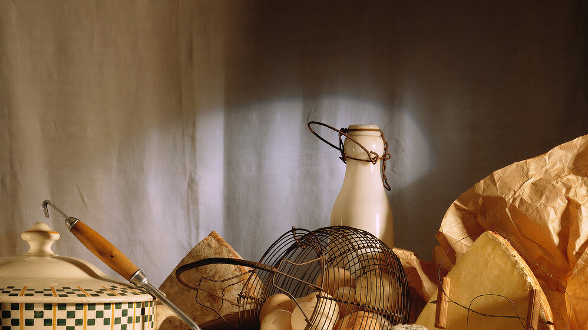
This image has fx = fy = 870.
In this image, the depth of the wire egg basket at column 324, row 296 is roughly 1032mm.
The segment joining the wire egg basket at column 324, row 296 and the large cheese wedge at column 488, row 309 has a length of 201mm.
